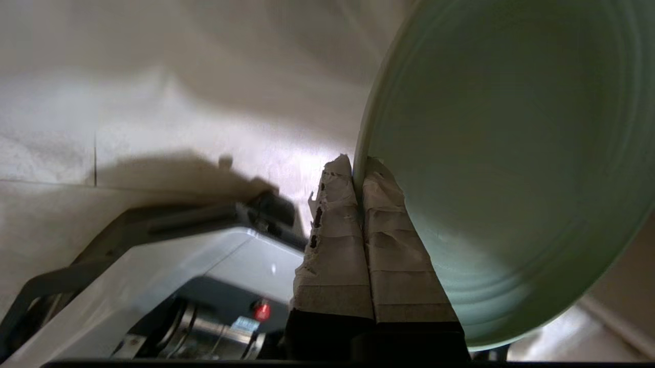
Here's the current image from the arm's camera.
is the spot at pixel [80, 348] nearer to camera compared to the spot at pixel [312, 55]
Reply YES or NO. YES
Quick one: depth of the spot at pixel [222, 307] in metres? 0.505
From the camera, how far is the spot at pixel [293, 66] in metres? 0.609
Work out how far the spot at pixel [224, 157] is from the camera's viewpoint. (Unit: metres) 0.646
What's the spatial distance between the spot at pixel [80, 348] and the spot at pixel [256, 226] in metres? 0.296
